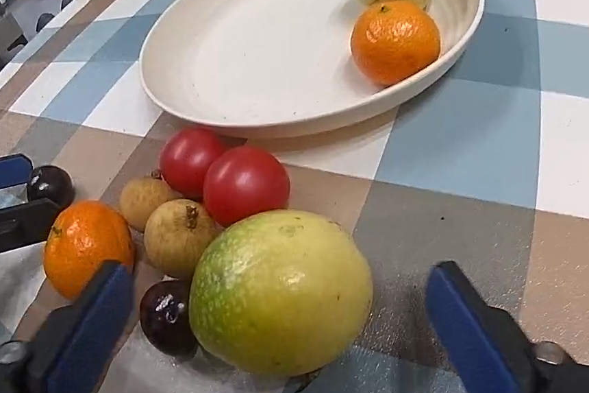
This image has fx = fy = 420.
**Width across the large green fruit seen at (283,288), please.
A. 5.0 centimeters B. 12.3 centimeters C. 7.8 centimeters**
A.

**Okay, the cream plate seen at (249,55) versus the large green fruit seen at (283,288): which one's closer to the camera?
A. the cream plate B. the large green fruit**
B.

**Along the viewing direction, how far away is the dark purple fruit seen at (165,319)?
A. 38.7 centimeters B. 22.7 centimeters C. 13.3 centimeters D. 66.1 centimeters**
C.

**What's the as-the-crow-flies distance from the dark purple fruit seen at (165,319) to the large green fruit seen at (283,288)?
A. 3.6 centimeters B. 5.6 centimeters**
B.

